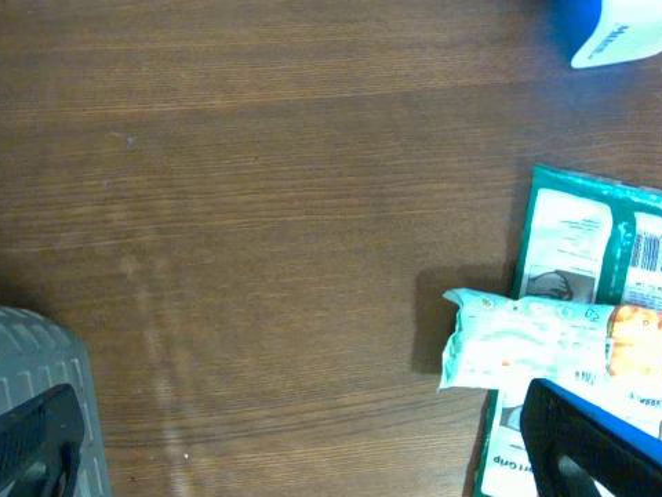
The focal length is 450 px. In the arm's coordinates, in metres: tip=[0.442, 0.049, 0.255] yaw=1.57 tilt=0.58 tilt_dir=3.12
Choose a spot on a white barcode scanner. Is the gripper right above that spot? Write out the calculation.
White barcode scanner: at (621, 29)
Where the gripper would land: (298, 333)
Error right in the picture: about 0.244 m
Error up in the picture: about 0.232 m
Picture right, in the arm's axes = (cos(yaw), sin(yaw)) = (cos(1.57), sin(1.57)) = (0.001, 1.000)
Picture up, in the arm's axes = (-sin(yaw), cos(yaw)) = (-1.000, 0.001)
Move = error right * picture right + error up * picture up = 0.244 * (0.001, 1.000) + 0.232 * (-1.000, 0.001) = (-0.232, 0.244) m
Target = tip + move = (0.442, 0.049) + (-0.232, 0.244) = (0.210, 0.293) m
Distance to move = sqrt((-0.232)^2 + 0.244^2) = 0.337 m
Lined up (within 0.02 m)? 0.337 >= 0.02, so no
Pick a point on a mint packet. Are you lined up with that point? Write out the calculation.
Mint packet: at (608, 236)
Where the gripper would land: (298, 333)
Error right in the picture: about 0.248 m
Error up in the picture: about 0.078 m
Picture right, in the arm's axes = (cos(yaw), sin(yaw)) = (cos(1.57), sin(1.57)) = (0.001, 1.000)
Picture up, in the arm's axes = (-sin(yaw), cos(yaw)) = (-1.000, 0.001)
Move = error right * picture right + error up * picture up = 0.248 * (0.001, 1.000) + 0.078 * (-1.000, 0.001) = (-0.078, 0.248) m
Target = tip + move = (0.442, 0.049) + (-0.078, 0.248) = (0.364, 0.297) m
Distance to move = sqrt((-0.078)^2 + 0.248^2) = 0.260 m
Lined up (within 0.02 m)? 0.260 >= 0.02, so no
